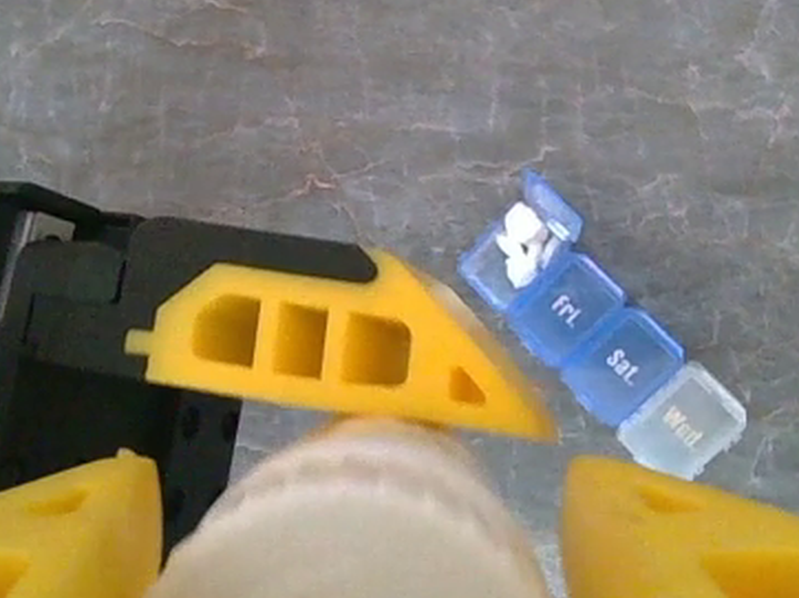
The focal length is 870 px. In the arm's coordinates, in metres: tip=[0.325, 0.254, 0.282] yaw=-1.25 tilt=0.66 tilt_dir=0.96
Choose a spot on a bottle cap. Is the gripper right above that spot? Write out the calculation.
Bottle cap: pixel (352, 590)
Going straight down, the gripper lands at: (363, 498)
Offset right in the image ≈ 0.008 m
Offset up in the image ≈ -0.003 m
Image right, in the arm's axes = (cos(yaw), sin(yaw)) = (cos(-1.25), sin(-1.25)) = (0.315, -0.949)
Image up, in the arm's axes = (-sin(yaw), cos(yaw)) = (0.949, 0.315)
Move = offset right * image right + offset up * image up = 0.008 * (0.315, -0.949) + (-0.003) * (0.949, 0.315) = (0.000, -0.009) m
Goal = tip + move = (0.325, 0.254) + (0.000, -0.009) = (0.325, 0.245) m
Length of the move = sqrt(0.000^2 + (-0.009)^2) = 0.009 m
Lined up (within 0.02 m)? 0.009 < 0.02, so yes
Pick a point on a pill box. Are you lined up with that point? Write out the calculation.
Pill box: pixel (599, 340)
Going straight down, the gripper lands at: (363, 498)
Offset right in the image ≈ -0.014 m (measured in the arm's xy plane; from this camera angle, the point appears right of the landing spot)
Offset up in the image ≈ -0.013 m (measured in the arm's xy plane; from this camera angle, the point appears above the landing spot)
Image right, in the arm's axes = (cos(yaw), sin(yaw)) = (cos(-1.25), sin(-1.25)) = (0.315, -0.949)
Image up, in the arm's axes = (-sin(yaw), cos(yaw)) = (0.949, 0.315)
Move = offset right * image right + offset up * image up = -0.014 * (0.315, -0.949) + (-0.013) * (0.949, 0.315) = (-0.017, 0.009) m
Goal = tip + move = (0.325, 0.254) + (-0.017, 0.009) = (0.308, 0.263) m
Length of the move = sqrt((-0.017)^2 + 0.009^2) = 0.019 m
Lined up (within 0.02 m)? 0.019 < 0.02, so yes
